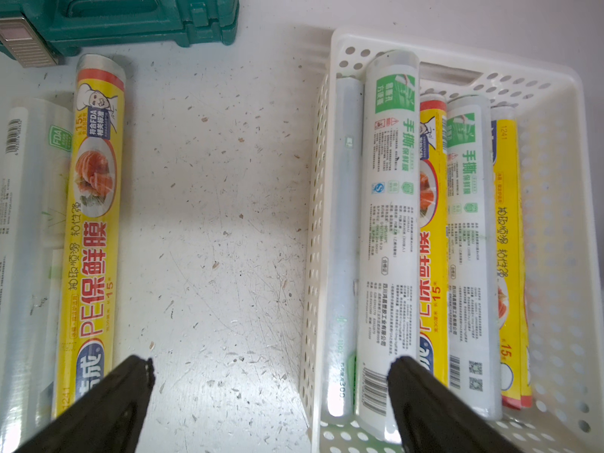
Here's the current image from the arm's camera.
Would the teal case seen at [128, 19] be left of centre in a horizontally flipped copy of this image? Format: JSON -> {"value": "no"}
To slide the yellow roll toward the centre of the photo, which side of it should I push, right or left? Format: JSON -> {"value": "left"}
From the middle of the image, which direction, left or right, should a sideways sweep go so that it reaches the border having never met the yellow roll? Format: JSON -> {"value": "right"}
